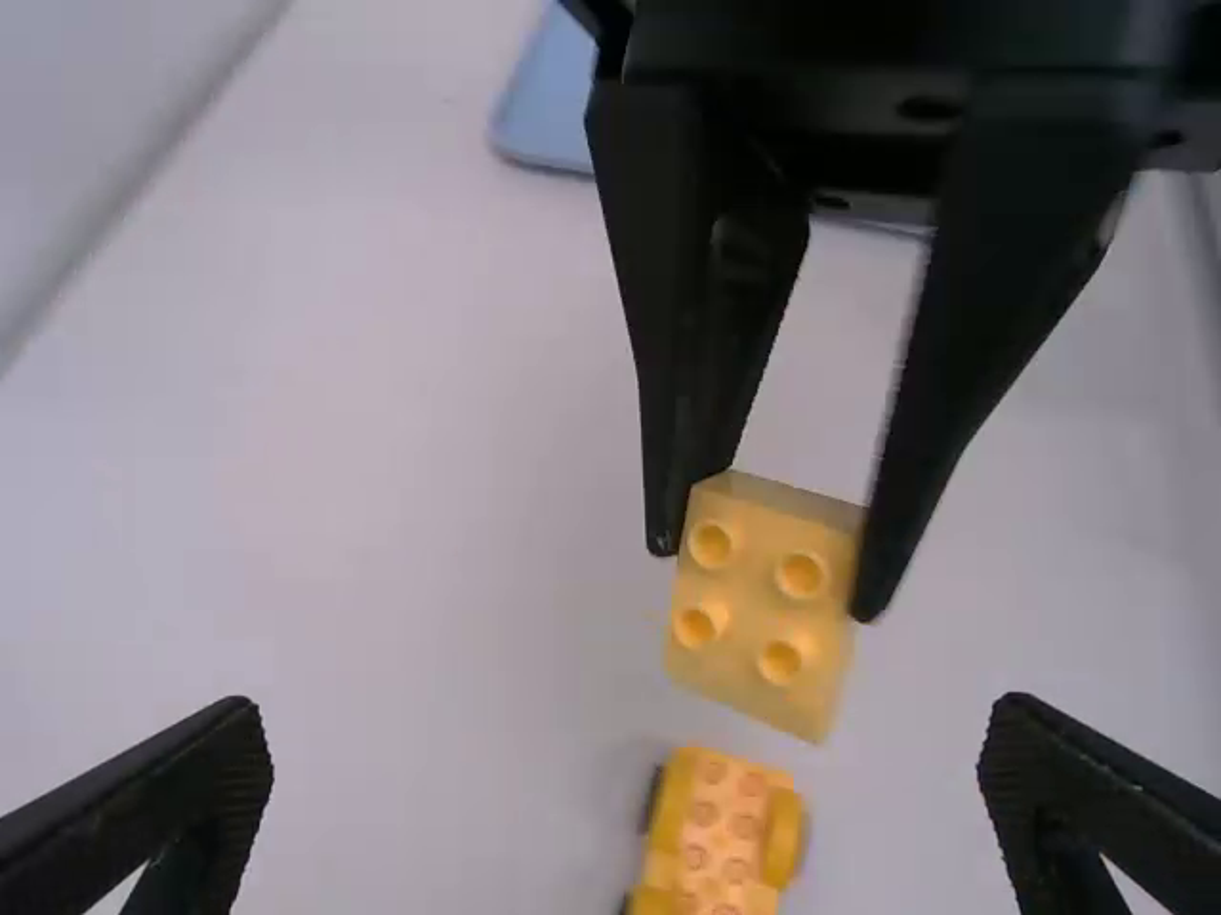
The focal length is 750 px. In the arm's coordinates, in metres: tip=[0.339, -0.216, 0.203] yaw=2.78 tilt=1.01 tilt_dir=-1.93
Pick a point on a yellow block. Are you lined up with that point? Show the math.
Yellow block: pixel (765, 601)
Where the gripper would land if lowered straight down: (633, 864)
Error right in the picture ≈ 0.023 m
Error up in the picture ≈ 0.026 m
Picture right, in the arm's axes = (cos(yaw), sin(yaw)) = (cos(2.78), sin(2.78)) = (-0.935, 0.354)
Picture up, in the arm's axes = (-sin(yaw), cos(yaw)) = (-0.354, -0.935)
Move = error right · picture right + error up · picture up = 0.023 · (-0.935, 0.354) + 0.026 · (-0.354, -0.935) = (-0.031, -0.016) m
Target = tip + move = (0.339, -0.216) + (-0.031, -0.016) = (0.308, -0.232) m
Length of the move = √((-0.031)² + (-0.016)²) = 0.035 m
Lined up (within 0.02 m)? 0.035 ≥ 0.02, so no
